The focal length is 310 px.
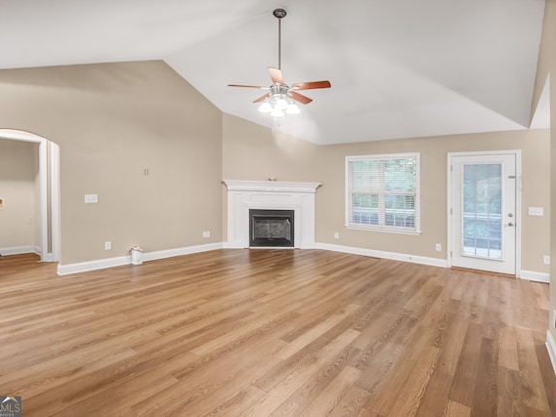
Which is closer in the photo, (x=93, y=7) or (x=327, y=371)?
(x=327, y=371)

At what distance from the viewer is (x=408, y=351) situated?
2.47m

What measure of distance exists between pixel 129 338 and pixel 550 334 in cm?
349

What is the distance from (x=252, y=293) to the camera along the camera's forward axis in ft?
12.5

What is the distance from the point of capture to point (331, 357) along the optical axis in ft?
7.65

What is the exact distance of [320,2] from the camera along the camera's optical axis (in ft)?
10.3

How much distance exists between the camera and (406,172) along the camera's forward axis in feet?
18.9

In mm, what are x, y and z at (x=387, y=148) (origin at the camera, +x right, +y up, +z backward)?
(2096, 1143, -5913)

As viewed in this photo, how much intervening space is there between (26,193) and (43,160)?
1.27 m

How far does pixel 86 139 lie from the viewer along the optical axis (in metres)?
4.69

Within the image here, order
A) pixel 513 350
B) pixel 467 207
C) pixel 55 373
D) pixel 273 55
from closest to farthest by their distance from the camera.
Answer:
pixel 55 373 → pixel 513 350 → pixel 273 55 → pixel 467 207

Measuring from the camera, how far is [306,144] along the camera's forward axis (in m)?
6.85

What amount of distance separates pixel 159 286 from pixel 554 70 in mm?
4501

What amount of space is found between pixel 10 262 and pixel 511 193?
841 cm

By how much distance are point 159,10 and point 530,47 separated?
3.78m

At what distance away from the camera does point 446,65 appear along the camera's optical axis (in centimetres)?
361

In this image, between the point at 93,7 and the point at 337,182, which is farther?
the point at 337,182

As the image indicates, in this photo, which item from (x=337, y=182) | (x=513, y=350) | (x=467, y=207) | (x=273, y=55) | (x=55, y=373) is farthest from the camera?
(x=337, y=182)

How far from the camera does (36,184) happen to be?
6139 millimetres

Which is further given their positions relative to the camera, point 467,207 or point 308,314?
point 467,207

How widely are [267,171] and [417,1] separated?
14.5 ft

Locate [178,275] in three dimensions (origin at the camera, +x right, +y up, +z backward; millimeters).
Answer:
(-1494, -1010, -4547)

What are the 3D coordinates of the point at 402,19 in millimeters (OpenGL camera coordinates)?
(1240, 1896, -3088)
